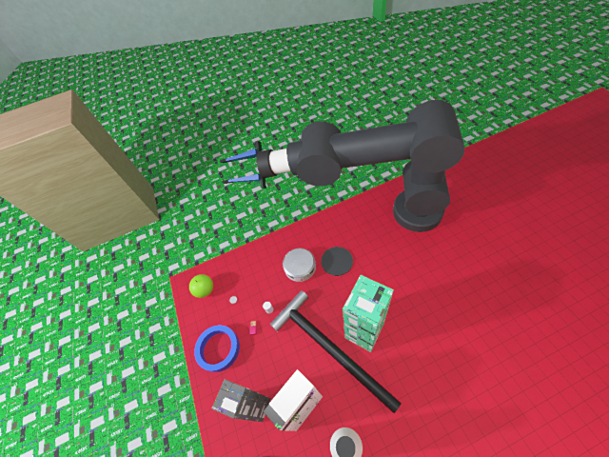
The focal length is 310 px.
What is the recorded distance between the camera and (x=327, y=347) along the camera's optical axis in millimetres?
688

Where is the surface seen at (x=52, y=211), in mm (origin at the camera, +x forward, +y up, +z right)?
(1619, 87, -1316)

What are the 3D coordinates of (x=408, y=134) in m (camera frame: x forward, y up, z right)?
(0.634, 0.192, 0.213)

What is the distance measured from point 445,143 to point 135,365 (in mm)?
1614

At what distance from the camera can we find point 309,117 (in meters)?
2.328

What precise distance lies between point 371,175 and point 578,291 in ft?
4.374

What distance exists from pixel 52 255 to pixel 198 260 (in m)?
0.967

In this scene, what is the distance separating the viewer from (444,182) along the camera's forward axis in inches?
29.21

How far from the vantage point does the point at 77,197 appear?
5.302ft

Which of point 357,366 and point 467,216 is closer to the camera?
point 357,366

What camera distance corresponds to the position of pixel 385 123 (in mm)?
2184

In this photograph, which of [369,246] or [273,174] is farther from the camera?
[369,246]

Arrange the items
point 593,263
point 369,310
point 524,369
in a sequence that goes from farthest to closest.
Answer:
point 593,263, point 524,369, point 369,310

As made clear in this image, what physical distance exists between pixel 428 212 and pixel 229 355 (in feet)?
1.940

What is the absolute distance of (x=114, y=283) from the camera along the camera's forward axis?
5.729ft

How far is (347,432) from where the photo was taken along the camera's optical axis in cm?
50.6

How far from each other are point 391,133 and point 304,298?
1.400ft

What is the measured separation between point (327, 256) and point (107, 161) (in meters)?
1.330

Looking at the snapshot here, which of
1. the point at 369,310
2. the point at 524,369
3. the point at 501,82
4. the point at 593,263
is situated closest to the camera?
the point at 369,310

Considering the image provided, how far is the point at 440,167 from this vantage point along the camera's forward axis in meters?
0.651

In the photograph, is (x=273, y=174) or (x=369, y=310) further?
(x=273, y=174)

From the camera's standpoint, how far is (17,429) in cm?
138.8

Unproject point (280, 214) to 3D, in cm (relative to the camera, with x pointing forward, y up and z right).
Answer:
(186.1, 8.3, -14.6)
